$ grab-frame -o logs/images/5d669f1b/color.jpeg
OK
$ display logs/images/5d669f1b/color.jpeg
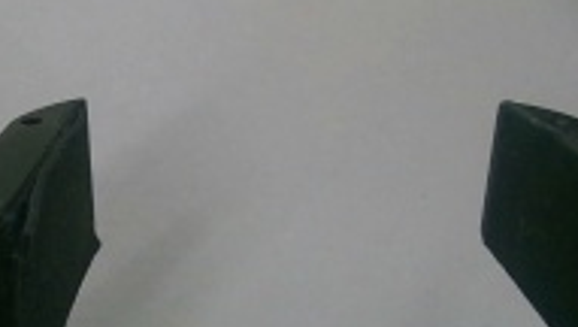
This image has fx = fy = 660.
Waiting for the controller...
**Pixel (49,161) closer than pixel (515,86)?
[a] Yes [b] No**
[a]

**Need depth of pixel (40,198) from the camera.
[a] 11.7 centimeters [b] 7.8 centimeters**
[b]

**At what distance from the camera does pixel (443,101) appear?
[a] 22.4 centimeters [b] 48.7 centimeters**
[a]

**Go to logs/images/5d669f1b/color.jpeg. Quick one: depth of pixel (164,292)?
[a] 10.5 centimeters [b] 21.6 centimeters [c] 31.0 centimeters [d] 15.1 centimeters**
[d]

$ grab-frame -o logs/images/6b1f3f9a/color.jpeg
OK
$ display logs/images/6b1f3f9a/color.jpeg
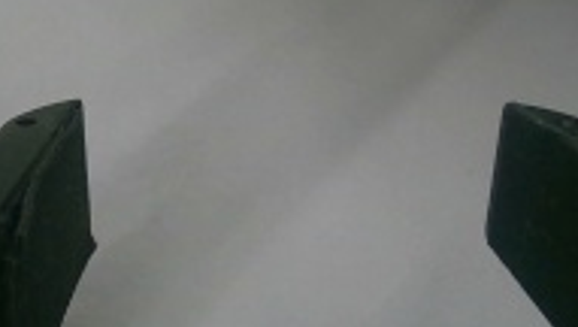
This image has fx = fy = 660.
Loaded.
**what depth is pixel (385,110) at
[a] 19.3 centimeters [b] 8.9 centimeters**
[a]

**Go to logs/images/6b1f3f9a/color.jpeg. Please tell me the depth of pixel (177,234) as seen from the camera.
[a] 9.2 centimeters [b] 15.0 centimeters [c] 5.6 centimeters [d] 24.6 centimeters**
[b]

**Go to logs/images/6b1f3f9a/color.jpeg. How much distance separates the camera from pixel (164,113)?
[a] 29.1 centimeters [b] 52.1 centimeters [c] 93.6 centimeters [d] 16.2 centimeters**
[d]

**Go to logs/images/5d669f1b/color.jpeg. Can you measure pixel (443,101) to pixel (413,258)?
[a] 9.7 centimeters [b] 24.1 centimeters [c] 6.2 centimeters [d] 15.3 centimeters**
[c]

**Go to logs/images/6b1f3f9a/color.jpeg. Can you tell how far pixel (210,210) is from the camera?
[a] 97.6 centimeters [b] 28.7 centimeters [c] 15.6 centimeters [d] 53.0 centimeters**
[c]

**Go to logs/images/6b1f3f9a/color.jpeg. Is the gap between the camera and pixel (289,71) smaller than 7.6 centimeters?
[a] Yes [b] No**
[b]

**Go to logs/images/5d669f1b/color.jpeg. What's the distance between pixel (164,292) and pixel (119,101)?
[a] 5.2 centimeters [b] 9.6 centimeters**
[a]

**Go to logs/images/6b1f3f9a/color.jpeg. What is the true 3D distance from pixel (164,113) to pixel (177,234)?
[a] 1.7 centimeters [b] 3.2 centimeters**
[b]

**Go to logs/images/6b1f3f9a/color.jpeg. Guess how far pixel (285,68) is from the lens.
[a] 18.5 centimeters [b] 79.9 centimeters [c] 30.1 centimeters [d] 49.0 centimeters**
[a]

